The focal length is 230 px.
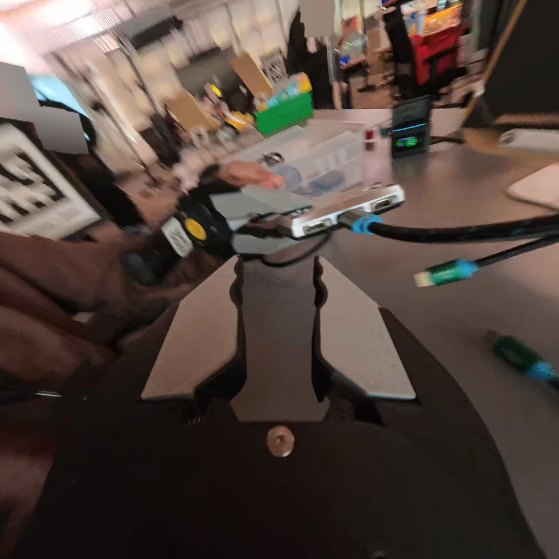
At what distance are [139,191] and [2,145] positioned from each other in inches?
196.97

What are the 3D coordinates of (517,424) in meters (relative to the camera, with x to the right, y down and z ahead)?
(0.160, 0.098, 0.158)

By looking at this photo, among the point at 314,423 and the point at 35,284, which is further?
the point at 35,284

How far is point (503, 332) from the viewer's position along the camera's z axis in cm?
20.0

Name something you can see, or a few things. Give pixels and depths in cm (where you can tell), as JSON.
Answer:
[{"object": "green bin", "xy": [284, 118], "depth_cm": 114.3}, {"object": "switch", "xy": [347, 208], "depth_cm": 17.1}, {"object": "clear plastic box", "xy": [317, 157]}, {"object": "lit screen", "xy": [410, 133], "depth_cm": 47.2}, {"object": "plugged cable", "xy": [361, 223]}]

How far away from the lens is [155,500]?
0.042 meters

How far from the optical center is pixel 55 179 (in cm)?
62.4

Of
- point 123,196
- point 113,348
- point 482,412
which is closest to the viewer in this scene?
point 482,412

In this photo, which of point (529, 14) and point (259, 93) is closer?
point (529, 14)

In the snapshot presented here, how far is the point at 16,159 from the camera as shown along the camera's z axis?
1.922ft

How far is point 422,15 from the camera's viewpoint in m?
2.169

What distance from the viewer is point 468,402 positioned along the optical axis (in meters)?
0.061

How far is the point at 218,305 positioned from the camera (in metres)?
0.093

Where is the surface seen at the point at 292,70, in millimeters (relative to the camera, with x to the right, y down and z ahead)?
(110, -1772, 1984)

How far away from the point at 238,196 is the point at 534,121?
11.78 inches

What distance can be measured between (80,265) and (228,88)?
5.873 metres

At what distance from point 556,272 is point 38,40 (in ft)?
23.278

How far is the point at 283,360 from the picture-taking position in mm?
245
